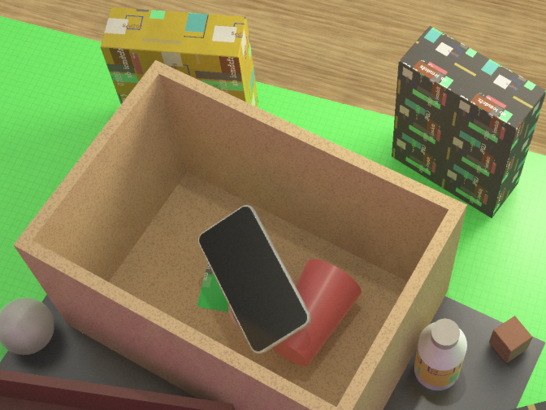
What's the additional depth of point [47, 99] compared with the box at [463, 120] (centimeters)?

~25.7 cm

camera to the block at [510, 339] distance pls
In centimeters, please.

~111.8 cm

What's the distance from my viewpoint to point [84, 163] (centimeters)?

~105.4 cm

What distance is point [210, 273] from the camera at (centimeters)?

~122.2 cm

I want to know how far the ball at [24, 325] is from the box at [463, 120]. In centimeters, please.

~54.8 cm

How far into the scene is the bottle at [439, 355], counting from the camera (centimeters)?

~105.7 cm

